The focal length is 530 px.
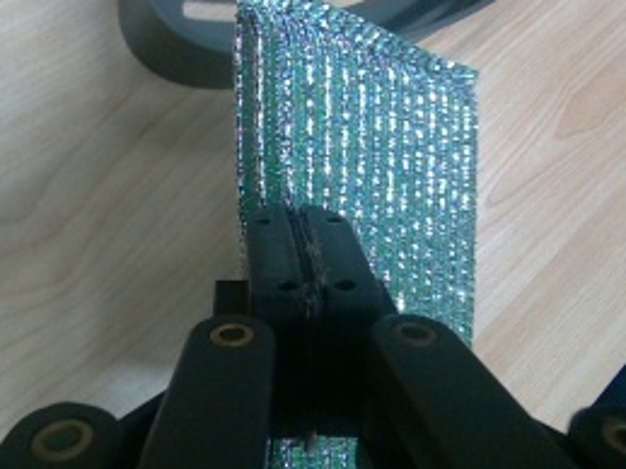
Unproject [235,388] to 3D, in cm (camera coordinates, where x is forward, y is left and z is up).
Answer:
(6.2, 0.9, -1.8)

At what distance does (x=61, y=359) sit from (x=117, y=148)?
7.8 cm

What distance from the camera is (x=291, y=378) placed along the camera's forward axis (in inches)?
3.30

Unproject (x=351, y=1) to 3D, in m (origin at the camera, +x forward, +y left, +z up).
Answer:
(0.230, -0.016, 0.101)

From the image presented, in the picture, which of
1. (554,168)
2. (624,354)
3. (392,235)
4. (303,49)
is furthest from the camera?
(624,354)

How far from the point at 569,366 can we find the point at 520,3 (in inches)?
7.29

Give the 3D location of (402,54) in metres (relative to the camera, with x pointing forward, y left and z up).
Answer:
(0.167, -0.027, 0.056)

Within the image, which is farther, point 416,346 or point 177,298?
point 177,298

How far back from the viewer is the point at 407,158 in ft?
0.548

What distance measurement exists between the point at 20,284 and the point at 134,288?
0.039 m

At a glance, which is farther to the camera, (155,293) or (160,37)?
(155,293)

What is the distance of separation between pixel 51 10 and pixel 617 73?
287 mm

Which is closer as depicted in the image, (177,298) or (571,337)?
(177,298)

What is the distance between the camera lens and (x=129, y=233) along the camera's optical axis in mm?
187

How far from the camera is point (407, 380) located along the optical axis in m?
0.066

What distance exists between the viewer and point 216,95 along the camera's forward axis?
0.203 m

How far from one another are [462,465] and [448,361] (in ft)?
0.061

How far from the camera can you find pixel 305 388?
3.31 inches

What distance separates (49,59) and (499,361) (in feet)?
0.781

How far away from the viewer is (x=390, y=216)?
0.162 meters

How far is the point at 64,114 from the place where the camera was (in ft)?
0.581

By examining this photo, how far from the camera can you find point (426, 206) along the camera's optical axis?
0.172 metres

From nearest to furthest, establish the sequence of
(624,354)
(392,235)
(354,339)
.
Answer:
(354,339), (392,235), (624,354)
